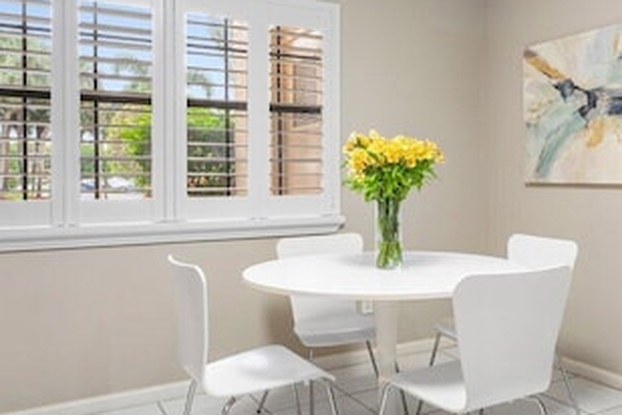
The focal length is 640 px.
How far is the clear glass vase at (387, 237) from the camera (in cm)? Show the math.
Edges: (389, 197), (389, 269)
True span ≈ 27.8 cm
Apparent span = 269 - 197 = 72 px
Depth = focal length · true span / apparent span = 640 · 27.8 / 72 = 247.1 cm
